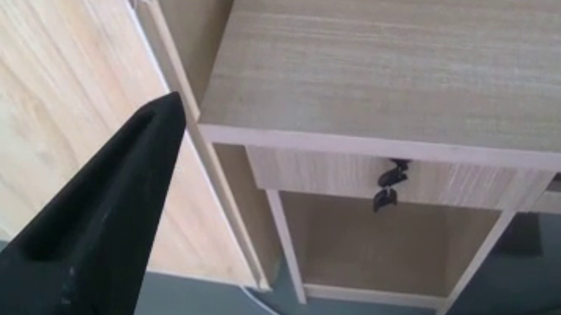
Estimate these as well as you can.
[request] Relative to the camera, is the spot at pixel (59, 55) nearer than the spot at pixel (193, 167)? Reply YES or NO.
[reply] YES.
[request] Relative to the camera, is the spot at pixel (341, 281) nearer than the spot at pixel (528, 71)? Reply YES or NO.
[reply] NO.
[request] Relative to the camera, is the spot at pixel (550, 274) nearer than the spot at pixel (312, 163)? Reply YES or NO.
[reply] NO.
